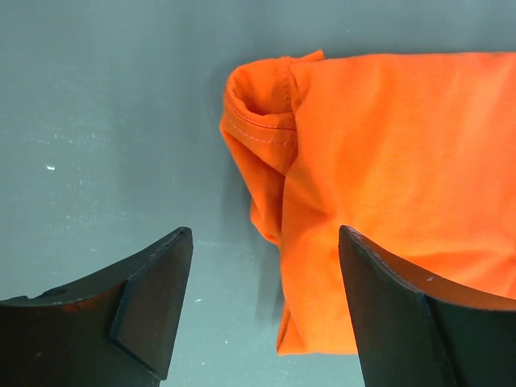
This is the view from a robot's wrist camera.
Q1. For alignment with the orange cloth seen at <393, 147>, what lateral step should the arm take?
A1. 7.0 cm right

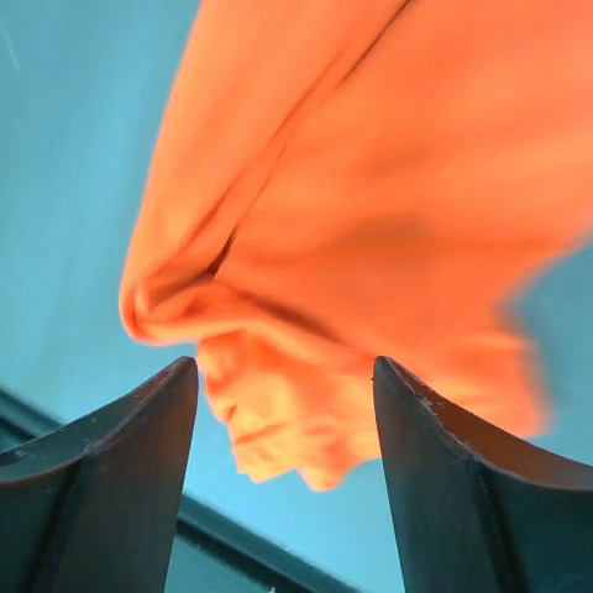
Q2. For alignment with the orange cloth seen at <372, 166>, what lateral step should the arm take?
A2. 3.7 cm right

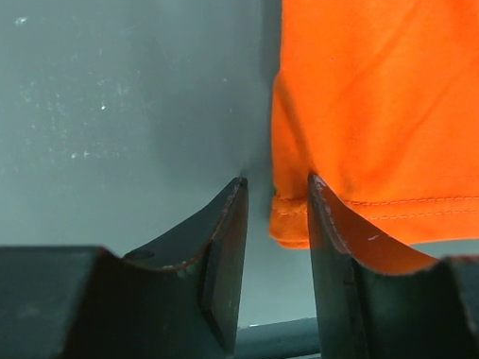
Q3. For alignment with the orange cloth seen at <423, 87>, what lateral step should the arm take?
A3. 5.7 cm right

